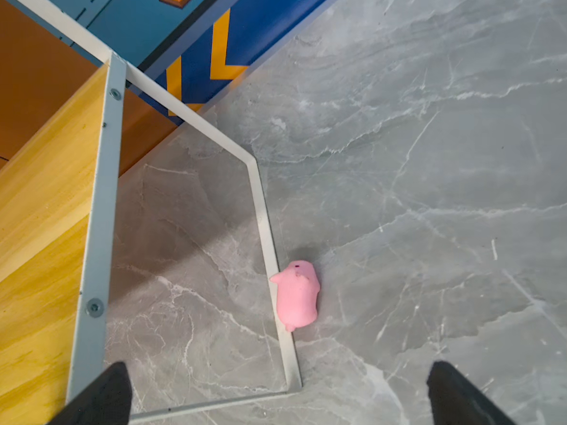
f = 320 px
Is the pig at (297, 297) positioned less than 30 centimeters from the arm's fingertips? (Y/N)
Y
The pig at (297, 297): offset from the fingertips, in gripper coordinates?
right by 1.6 centimeters, down by 8.1 centimeters and forward by 11.5 centimeters
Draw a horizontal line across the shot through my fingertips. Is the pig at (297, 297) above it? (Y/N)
Y
